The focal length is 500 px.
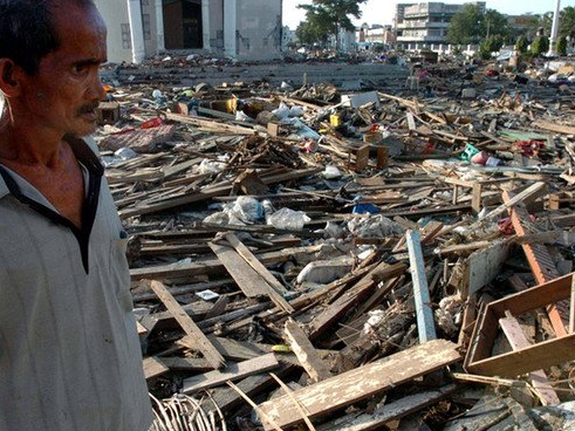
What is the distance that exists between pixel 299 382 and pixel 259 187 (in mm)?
4371

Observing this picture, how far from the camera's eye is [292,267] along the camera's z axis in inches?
219

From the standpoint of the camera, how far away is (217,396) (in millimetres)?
3582

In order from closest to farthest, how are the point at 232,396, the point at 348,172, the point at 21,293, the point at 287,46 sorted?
the point at 21,293
the point at 232,396
the point at 348,172
the point at 287,46

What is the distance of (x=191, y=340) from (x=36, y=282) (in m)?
3.02

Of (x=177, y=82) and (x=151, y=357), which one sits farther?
(x=177, y=82)

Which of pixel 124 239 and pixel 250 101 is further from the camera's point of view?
pixel 250 101

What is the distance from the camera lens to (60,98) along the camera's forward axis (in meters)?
1.24

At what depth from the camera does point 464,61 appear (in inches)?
1563

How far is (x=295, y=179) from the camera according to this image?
850cm

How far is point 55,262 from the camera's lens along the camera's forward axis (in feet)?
4.17

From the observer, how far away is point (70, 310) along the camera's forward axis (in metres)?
1.33

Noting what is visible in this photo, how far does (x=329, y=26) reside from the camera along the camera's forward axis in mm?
51879

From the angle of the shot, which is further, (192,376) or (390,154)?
(390,154)

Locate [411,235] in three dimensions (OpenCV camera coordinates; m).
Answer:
(1.26, 0.21, 5.18)

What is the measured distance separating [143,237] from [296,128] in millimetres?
6951

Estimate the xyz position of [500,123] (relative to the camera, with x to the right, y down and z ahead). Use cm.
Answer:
(596, -258, 1439)

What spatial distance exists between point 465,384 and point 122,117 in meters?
12.8

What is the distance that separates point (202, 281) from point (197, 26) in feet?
108

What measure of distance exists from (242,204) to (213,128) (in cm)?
592

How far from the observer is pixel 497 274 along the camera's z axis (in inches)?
193

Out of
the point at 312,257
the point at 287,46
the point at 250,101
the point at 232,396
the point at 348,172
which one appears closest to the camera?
the point at 232,396

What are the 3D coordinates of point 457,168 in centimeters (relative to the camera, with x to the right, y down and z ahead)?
(316, -88, 953)
